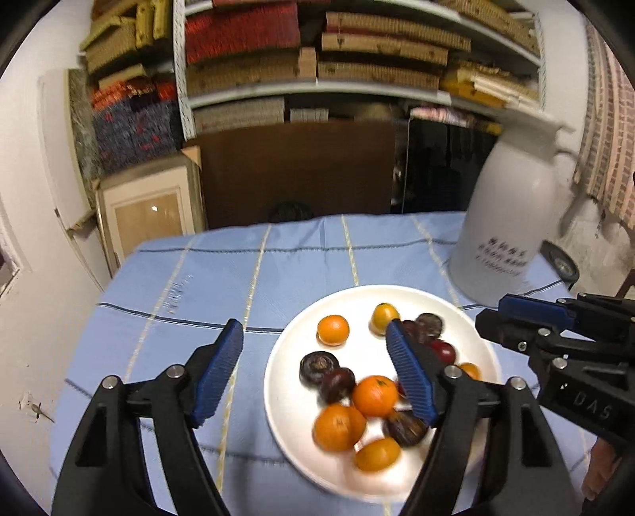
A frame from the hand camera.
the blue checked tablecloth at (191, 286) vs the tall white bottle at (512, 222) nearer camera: The tall white bottle.
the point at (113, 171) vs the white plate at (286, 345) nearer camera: The white plate at (286, 345).
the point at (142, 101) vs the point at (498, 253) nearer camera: The point at (498, 253).
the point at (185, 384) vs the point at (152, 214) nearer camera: The point at (185, 384).
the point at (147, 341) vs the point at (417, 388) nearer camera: The point at (417, 388).
